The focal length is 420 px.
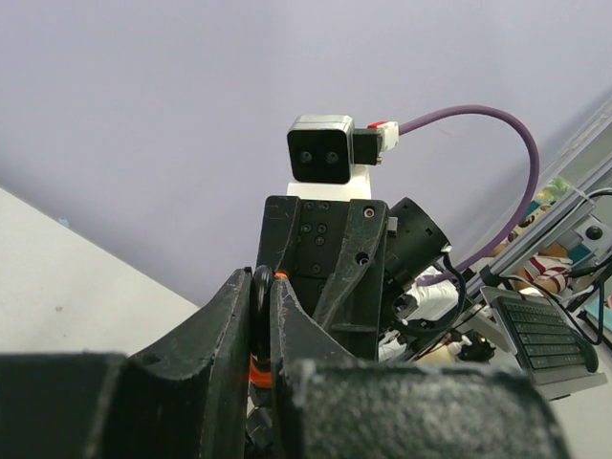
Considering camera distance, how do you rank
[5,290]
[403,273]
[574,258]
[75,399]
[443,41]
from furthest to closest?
1. [574,258]
2. [443,41]
3. [5,290]
4. [403,273]
5. [75,399]

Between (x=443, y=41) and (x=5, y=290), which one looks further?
(x=443, y=41)

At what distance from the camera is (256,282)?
13.8cm

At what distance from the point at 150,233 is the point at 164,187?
0.111m

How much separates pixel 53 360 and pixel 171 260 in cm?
87.8

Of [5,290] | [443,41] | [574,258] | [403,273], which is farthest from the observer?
[574,258]

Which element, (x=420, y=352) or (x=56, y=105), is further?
(x=56, y=105)

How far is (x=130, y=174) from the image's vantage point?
2.593 feet

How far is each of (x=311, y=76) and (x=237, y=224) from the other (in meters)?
0.313

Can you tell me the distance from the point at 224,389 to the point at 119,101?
785 mm

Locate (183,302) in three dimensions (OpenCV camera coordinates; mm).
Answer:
(-252, 150, 827)

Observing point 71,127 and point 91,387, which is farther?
point 71,127

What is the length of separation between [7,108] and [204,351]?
0.902 meters

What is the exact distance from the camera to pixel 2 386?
1.18 inches

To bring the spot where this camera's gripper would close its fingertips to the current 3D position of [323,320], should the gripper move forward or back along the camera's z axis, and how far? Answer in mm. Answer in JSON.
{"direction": "forward", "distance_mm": 51}

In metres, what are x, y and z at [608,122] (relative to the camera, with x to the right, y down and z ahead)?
(0.501, -0.177, 0.721)

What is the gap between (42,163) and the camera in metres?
0.786

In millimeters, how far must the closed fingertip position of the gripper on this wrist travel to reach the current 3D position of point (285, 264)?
95

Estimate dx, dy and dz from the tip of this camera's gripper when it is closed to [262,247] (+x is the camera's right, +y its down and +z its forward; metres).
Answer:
(-0.010, -0.008, 0.097)

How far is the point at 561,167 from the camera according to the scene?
2.463 feet

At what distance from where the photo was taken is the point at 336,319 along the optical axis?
21.9 centimetres

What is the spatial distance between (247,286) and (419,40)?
673mm

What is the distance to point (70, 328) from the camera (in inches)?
24.74

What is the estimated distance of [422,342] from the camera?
584mm

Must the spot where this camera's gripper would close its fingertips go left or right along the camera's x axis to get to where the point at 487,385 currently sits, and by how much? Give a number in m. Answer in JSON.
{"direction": "right", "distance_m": 0.030}

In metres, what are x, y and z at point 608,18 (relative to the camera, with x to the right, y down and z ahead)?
(0.461, -0.322, 0.666)

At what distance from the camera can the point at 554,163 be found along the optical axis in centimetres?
76.0
